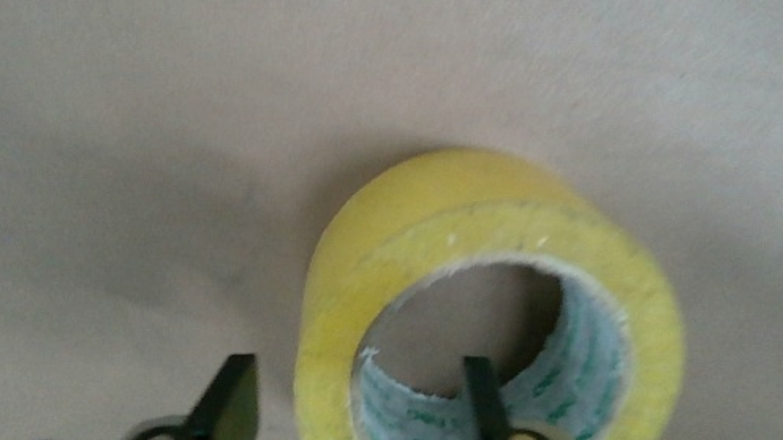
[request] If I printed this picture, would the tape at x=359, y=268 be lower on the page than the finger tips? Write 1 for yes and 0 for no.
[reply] 0
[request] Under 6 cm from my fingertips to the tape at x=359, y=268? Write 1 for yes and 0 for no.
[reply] 1
